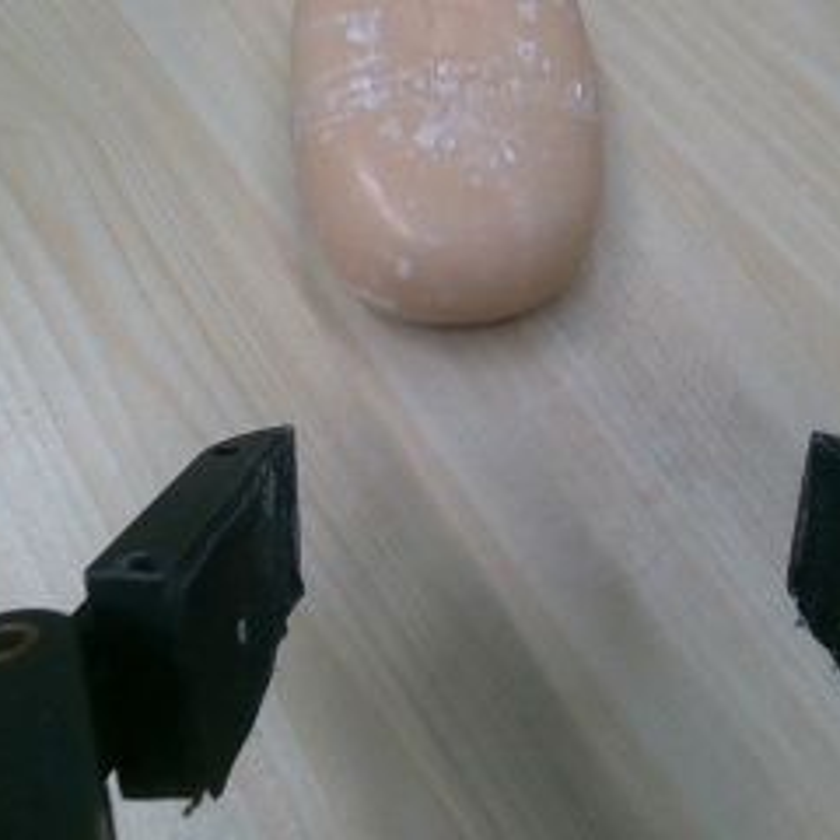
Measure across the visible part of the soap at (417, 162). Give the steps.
Actual span: about 5.4 cm
Opposite edges: (299, 162), (603, 162)
Span in pixels = 603 - 299 = 304 px
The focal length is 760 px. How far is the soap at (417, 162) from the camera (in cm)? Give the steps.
Distance = focal length * actual span / span in pixels = 760 * 5.4 / 304 = 13.5 cm
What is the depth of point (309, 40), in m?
0.139
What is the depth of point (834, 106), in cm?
16.8
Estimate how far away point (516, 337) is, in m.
0.149
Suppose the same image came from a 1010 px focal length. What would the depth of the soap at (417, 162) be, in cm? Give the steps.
Distance = focal length * actual span / span in pixels = 1010 * 5.4 / 304 = 17.9 cm
